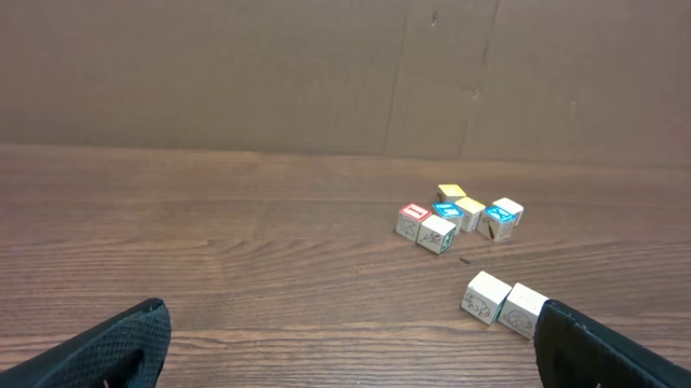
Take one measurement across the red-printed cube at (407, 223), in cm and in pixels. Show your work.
Physical size ≈ 4.2 cm
Opposite edges: (401, 235), (419, 206)
Size in the image = √((419 - 401)² + (235 - 206)²) = 34 px
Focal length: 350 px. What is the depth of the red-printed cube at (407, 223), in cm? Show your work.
Depth = focal length × physical size / size in the image = 350 × 4.2 / 34 = 43.2 cm
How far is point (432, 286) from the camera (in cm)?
35.4
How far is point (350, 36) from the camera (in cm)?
53.9
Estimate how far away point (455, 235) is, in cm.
43.5
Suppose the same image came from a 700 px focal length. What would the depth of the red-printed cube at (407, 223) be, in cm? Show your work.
Depth = focal length × physical size / size in the image = 700 × 4.2 / 34 = 86.5 cm
